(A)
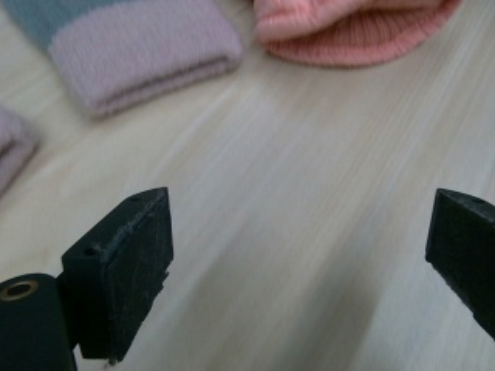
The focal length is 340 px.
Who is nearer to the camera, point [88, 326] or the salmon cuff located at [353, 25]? Between point [88, 326] and the salmon cuff located at [353, 25], the one closer to the camera is point [88, 326].
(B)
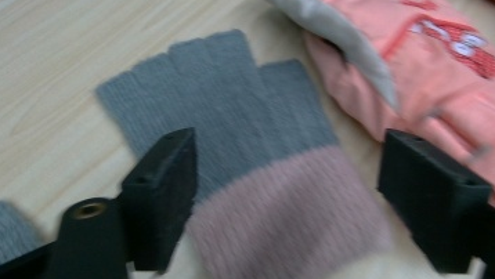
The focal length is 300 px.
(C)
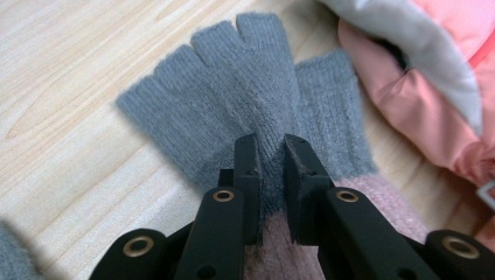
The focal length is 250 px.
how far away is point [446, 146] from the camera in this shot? The estimated depth of point [446, 146] from the camera is 9.8 centimeters.
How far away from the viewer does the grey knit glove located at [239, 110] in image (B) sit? The depth of the grey knit glove located at [239, 110] in image (B) is 17.4 centimeters.
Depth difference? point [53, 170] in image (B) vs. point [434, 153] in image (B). The extra depth of point [53, 170] in image (B) over point [434, 153] in image (B) is 8.2 centimeters.
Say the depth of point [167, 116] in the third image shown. Point [167, 116] in the third image shown sits 10.9 centimeters from the camera.
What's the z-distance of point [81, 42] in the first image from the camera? Along the camera's viewing axis, point [81, 42] in the first image is 16.3 centimeters out.
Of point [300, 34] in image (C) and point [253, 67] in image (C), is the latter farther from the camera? no
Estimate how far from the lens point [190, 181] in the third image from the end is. The distance from the camera to point [190, 181] in the third image from the end comes out to 14.1 centimeters.
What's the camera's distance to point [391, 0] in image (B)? From the lens, point [391, 0] in image (B) is about 14.5 centimeters away.
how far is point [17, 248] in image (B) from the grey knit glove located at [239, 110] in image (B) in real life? A string stretched from the grey knit glove located at [239, 110] in image (B) to point [17, 248] in image (B) would measure 12.4 centimeters.
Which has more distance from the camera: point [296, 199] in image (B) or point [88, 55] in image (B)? Of point [88, 55] in image (B) and point [296, 199] in image (B), the one farther from the camera is point [88, 55] in image (B).
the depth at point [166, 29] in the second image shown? The depth of point [166, 29] in the second image shown is 20.2 centimeters.
